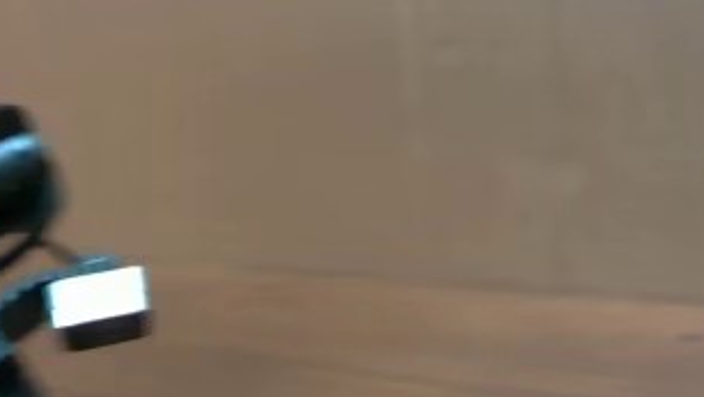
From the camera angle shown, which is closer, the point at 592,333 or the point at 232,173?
the point at 592,333

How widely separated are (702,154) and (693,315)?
127 mm

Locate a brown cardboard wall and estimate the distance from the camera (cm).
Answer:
(558, 30), 59.7 cm

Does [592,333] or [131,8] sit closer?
[592,333]

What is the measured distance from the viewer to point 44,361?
2.239 feet

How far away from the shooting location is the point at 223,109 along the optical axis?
791 millimetres

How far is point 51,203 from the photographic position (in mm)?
388

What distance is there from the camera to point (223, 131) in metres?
0.80

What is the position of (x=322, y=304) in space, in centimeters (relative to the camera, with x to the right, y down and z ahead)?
(-2.8, 10.1, 71.6)

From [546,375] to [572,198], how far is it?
0.17 meters

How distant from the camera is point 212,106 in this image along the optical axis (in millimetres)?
797

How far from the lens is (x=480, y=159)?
0.66 m

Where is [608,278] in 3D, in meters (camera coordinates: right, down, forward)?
(0.221, 0.069, 0.636)

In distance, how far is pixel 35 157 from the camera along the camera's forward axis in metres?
0.38

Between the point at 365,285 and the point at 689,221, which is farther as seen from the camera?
the point at 365,285

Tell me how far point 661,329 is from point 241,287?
1.361 ft

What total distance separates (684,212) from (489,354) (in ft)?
0.64

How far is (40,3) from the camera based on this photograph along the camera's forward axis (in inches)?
34.58
